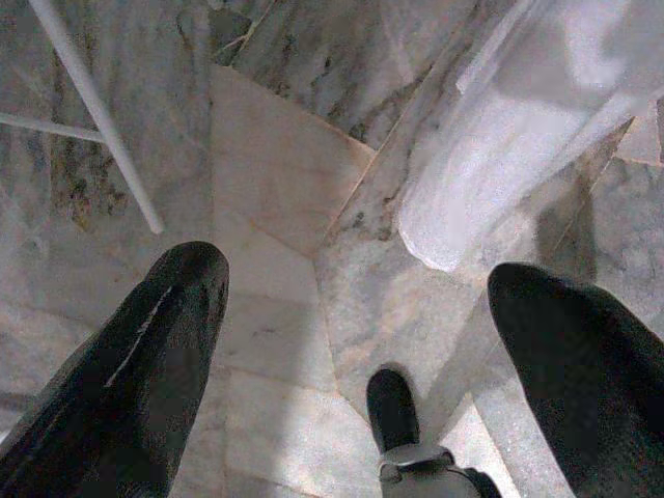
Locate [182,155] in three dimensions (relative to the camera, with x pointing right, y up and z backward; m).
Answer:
(-0.259, 0.162, -0.712)

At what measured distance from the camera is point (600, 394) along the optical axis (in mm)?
65

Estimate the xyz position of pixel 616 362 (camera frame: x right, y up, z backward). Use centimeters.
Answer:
(4.3, -1.7, -6.3)

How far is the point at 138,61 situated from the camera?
0.74 meters

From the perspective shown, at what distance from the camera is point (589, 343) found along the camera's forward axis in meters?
0.07

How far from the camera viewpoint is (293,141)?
693mm

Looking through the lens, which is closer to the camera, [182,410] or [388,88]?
[182,410]

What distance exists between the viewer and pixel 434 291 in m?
0.64

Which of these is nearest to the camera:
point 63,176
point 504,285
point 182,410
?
point 182,410

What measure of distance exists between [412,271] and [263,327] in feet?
0.82

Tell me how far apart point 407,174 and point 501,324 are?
0.59 meters

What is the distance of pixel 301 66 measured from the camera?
705 mm

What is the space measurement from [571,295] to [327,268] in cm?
58.9

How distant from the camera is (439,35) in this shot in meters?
0.68

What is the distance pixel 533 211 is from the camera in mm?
629

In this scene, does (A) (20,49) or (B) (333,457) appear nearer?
(B) (333,457)

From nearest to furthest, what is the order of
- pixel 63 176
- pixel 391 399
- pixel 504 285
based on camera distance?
1. pixel 504 285
2. pixel 391 399
3. pixel 63 176

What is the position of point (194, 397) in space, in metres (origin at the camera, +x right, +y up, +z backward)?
(-0.027, -0.029, -0.081)

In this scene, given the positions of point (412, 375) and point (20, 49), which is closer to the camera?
point (412, 375)

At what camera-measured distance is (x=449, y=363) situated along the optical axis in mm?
622

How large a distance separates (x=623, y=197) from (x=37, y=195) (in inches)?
37.78

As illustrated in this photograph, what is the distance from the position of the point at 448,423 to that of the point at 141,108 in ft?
2.37

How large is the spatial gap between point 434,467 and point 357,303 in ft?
1.14
